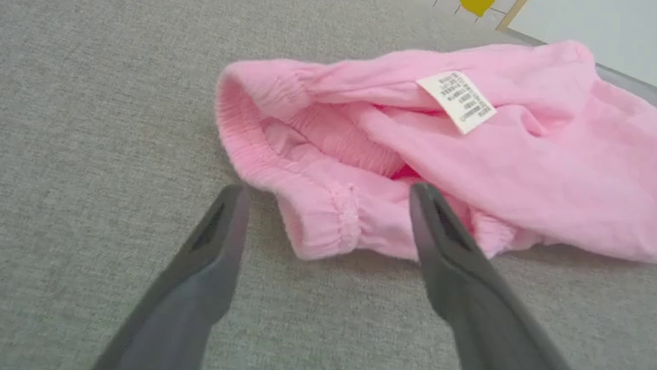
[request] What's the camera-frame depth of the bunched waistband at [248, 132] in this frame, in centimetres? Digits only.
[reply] 16.1
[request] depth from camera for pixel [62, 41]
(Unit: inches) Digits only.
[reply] 6.9
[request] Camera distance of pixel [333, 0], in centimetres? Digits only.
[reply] 28.1
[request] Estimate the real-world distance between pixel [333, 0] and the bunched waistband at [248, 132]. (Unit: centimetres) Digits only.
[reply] 16.6
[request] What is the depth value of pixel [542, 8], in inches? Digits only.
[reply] 39.6
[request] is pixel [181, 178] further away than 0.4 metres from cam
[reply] no
